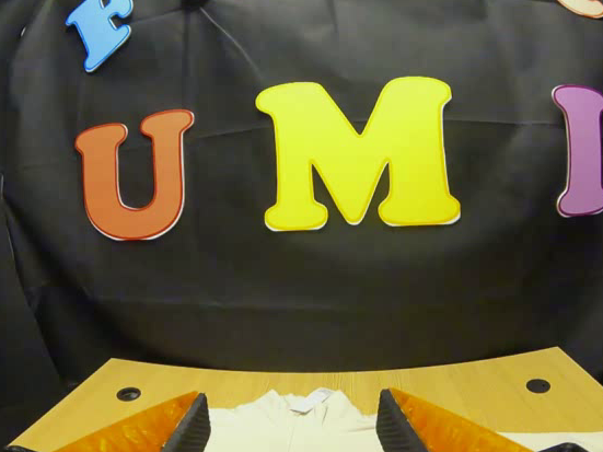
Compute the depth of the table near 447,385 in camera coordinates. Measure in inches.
Its depth is about 21.7 in.

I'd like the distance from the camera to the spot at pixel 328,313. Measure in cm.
Somewhere near 62.5 cm.

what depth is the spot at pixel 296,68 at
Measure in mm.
Roughly 581 mm from the viewpoint.

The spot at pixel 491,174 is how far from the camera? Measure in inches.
21.4 in from the camera.

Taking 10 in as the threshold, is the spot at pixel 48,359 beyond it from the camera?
yep

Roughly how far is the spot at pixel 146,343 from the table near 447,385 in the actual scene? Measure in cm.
roughly 64.6 cm

